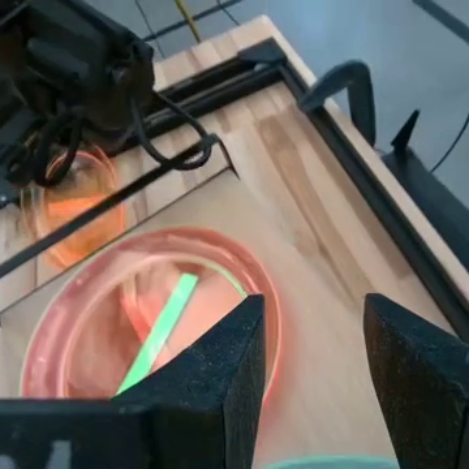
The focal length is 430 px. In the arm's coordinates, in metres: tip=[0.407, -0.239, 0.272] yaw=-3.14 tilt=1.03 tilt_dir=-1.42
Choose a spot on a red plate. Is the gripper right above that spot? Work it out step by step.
Red plate: pixel (153, 326)
Spot straight below the gripper: (361, 427)
Gap right in the picture ≈ -0.120 m
Gap up in the picture ≈ 0.062 m
Picture right, in the arm's axes = (cos(yaw), sin(yaw)) = (cos(-3.14), sin(-3.14)) = (-1.000, -0.002)
Picture up, in the arm's axes = (-sin(yaw), cos(yaw)) = (0.002, -1.000)
Move = gap right × picture right + gap up × picture up = -0.120 × (-1.000, -0.002) + 0.062 × (0.002, -1.000) = (0.120, -0.062) m
New position = tip + move = (0.407, -0.239) + (0.120, -0.062) = (0.527, -0.301) m
Length of the move = √(0.120² + (-0.062)²) = 0.135 m
Lined up (within 0.02 m)? 0.135 ≥ 0.02, so no
